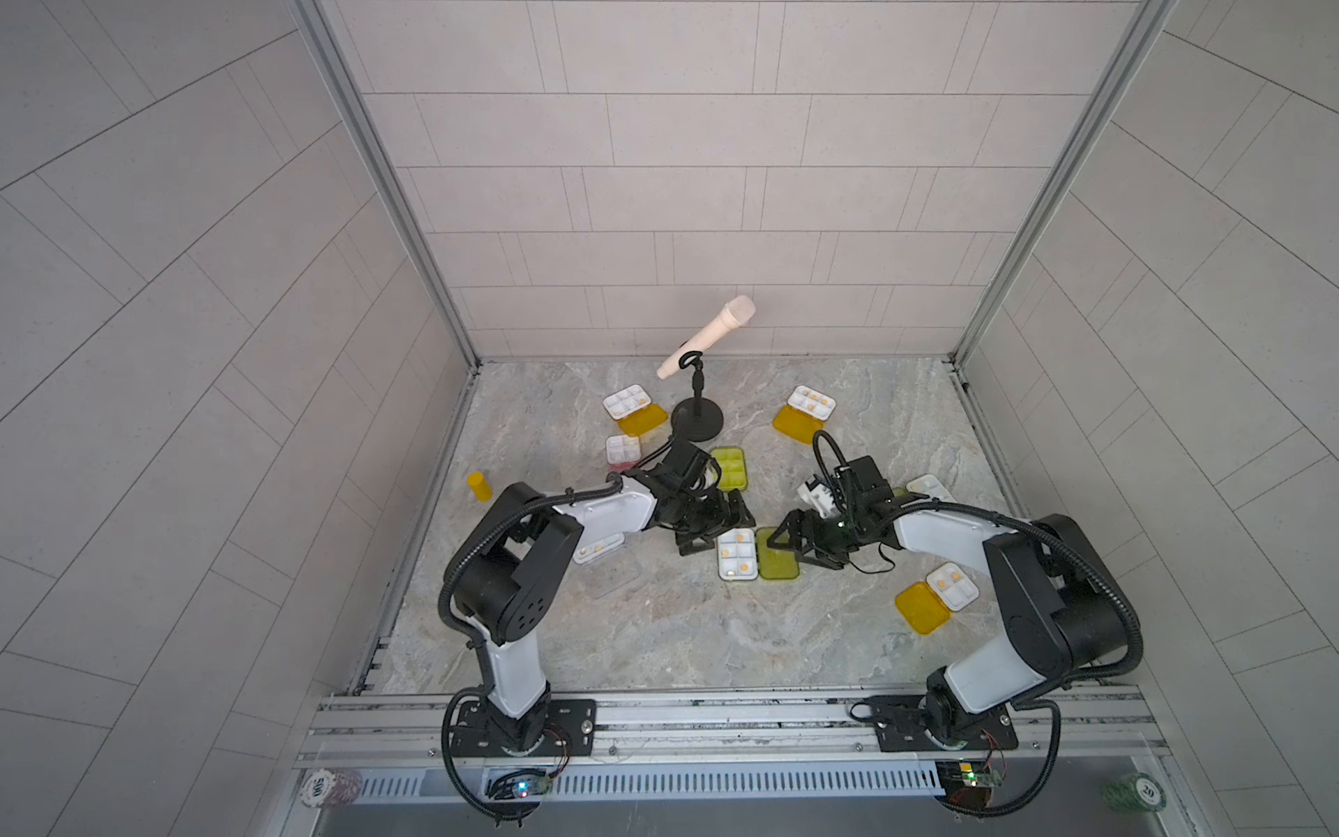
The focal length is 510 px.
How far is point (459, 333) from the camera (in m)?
1.18
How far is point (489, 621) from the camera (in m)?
0.47
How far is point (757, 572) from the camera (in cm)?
88.2
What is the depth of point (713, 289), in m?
1.10
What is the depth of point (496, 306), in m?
1.15
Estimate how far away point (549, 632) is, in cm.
82.7
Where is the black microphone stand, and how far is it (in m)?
(698, 418), 1.099 m
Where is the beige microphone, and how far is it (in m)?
(741, 310), 0.873 m
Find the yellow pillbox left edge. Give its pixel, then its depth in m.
(485, 486), 0.987 m
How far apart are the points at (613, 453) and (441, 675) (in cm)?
46.3
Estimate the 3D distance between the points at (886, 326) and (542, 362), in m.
0.81
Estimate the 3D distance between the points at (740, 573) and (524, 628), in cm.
46.8
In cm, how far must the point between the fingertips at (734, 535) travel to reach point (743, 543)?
4.0
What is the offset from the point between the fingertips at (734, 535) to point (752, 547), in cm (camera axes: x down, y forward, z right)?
2.7, 1.6, 3.2
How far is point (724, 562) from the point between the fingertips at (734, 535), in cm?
5.2
